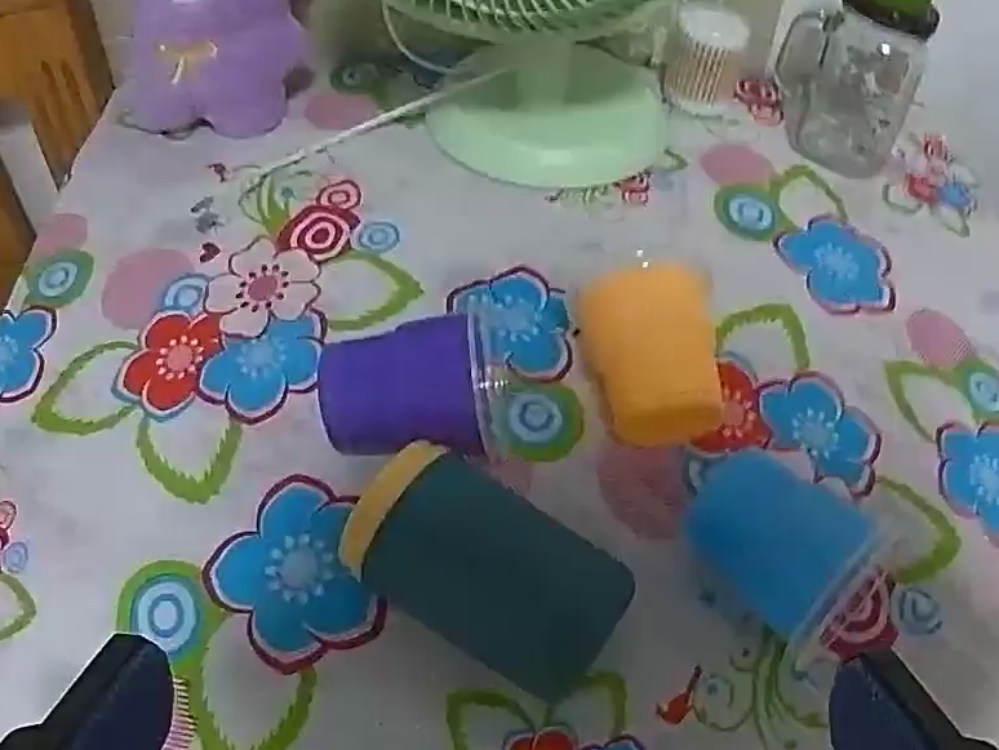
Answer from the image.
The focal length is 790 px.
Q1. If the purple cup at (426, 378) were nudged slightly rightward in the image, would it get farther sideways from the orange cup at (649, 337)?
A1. no

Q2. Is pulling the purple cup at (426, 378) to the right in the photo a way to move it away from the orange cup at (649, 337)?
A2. no

